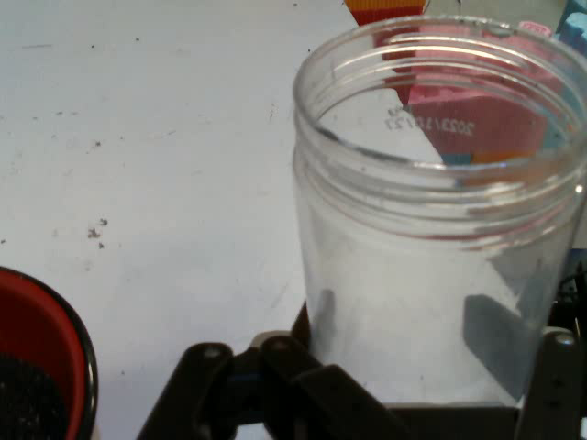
Of the bowl @ (37,368) and the point at (219,37), the one in front from the camera's view is the bowl @ (37,368).
Straight-line distance, the bowl @ (37,368) to the point at (296,25): 39.8 cm.
In the depth comparison of the point at (296,25) and the point at (174,145), the closer one is the point at (174,145).
